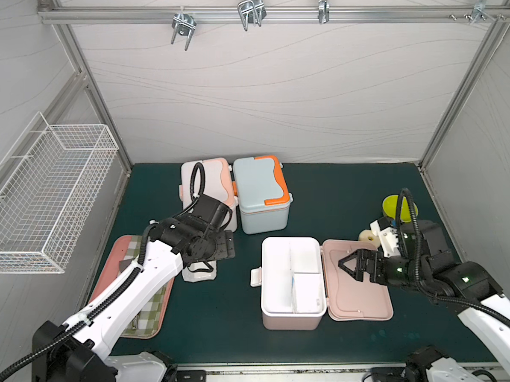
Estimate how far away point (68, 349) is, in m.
0.456
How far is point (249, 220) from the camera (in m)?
0.998
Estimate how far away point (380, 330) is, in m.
0.842
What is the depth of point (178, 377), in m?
0.763
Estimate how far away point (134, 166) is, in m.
1.251
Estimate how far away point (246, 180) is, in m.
0.986
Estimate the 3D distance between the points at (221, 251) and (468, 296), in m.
0.476
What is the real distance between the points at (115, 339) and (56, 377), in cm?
8.8
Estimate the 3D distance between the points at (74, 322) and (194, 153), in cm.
86.3
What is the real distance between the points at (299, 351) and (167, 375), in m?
0.331
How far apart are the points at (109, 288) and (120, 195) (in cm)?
82.5
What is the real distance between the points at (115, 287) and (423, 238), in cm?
51.2
